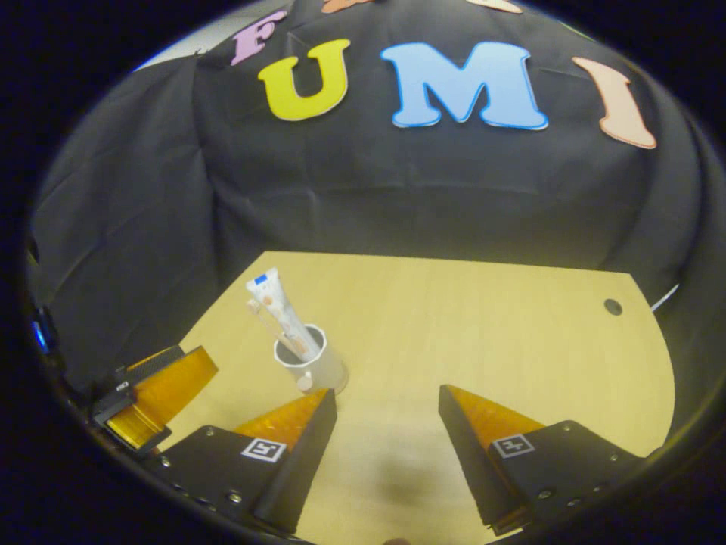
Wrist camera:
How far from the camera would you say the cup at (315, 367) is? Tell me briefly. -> The distance between the lens and the cup at (315, 367) is 10.8 inches.
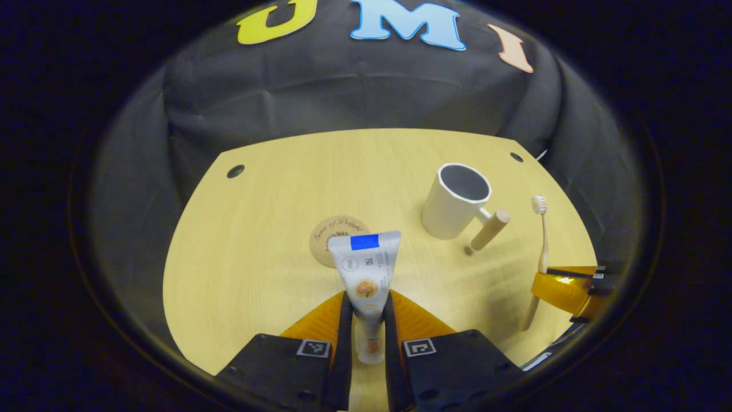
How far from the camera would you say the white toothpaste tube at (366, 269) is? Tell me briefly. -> The distance between the lens and the white toothpaste tube at (366, 269) is 3.9 inches.
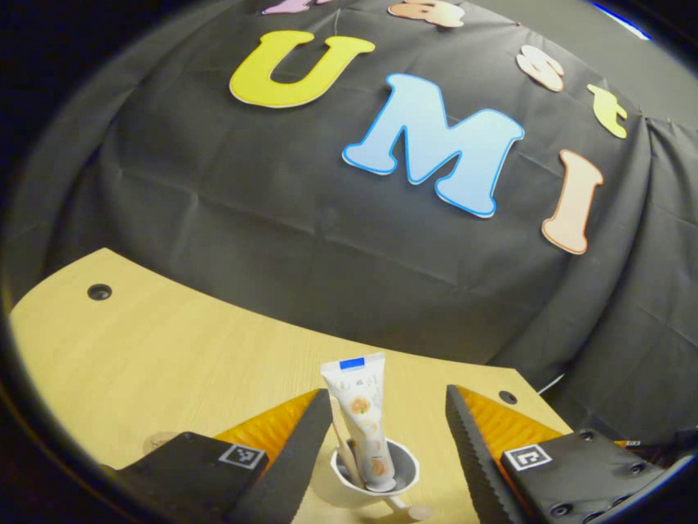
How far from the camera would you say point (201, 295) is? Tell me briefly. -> The distance between the lens and point (201, 295) is 21.0 inches.
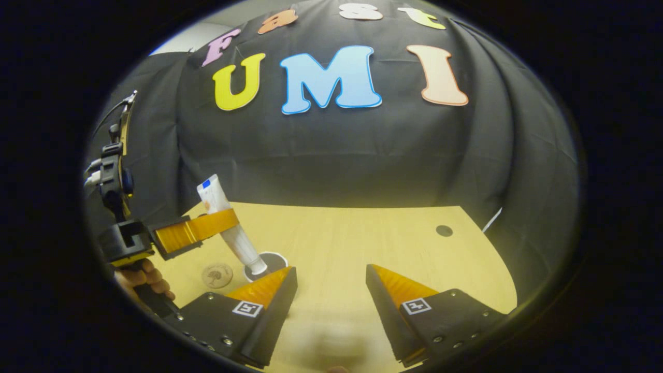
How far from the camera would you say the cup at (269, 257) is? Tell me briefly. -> The distance between the lens and the cup at (269, 257) is 10.4 inches.
